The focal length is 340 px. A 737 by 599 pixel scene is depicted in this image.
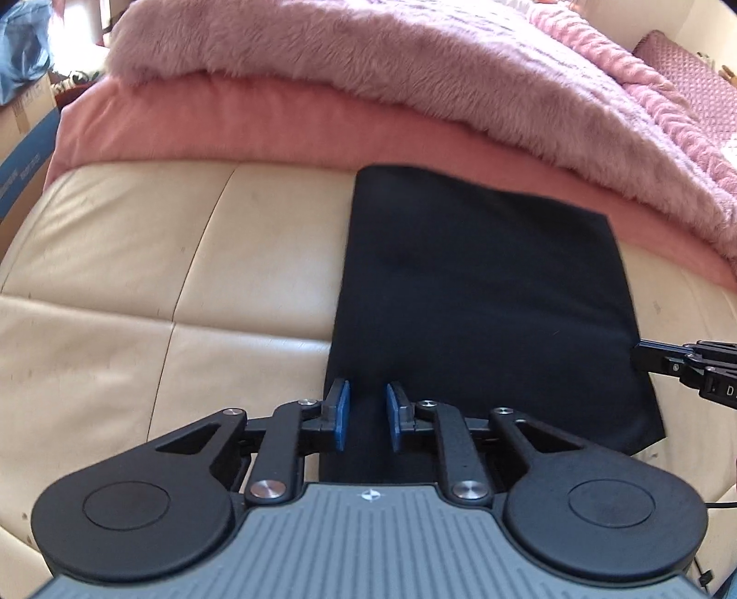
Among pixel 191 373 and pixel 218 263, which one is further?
pixel 218 263

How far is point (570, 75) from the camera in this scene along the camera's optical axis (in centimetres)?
33.1

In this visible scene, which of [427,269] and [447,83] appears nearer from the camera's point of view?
[427,269]

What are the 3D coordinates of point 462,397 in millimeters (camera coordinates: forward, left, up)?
(167, -48, -46)

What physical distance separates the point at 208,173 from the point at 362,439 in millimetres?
250

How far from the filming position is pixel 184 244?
21.9 cm

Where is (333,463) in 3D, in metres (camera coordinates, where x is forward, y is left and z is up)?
(0.146, 0.016, -0.072)

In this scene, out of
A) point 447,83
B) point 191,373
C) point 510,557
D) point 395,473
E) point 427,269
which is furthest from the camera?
point 447,83

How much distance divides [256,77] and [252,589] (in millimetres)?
373

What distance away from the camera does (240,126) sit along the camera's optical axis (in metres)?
0.27

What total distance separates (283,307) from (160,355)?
8.4 cm

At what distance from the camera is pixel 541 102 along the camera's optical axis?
290mm

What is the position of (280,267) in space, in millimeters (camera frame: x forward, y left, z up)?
(226, 60, 27)

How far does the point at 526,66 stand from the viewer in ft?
0.92

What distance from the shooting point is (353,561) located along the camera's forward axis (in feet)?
0.14

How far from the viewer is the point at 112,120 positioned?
25.2 centimetres

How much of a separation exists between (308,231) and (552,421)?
20.6 cm

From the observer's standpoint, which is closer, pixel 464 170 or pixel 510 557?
pixel 510 557

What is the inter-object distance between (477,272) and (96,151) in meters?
0.39

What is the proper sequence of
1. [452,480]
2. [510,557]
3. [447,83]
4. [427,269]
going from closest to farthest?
[510,557], [452,480], [427,269], [447,83]

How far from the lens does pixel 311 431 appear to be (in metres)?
0.10

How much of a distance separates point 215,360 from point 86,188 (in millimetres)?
231

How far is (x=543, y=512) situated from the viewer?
49 mm
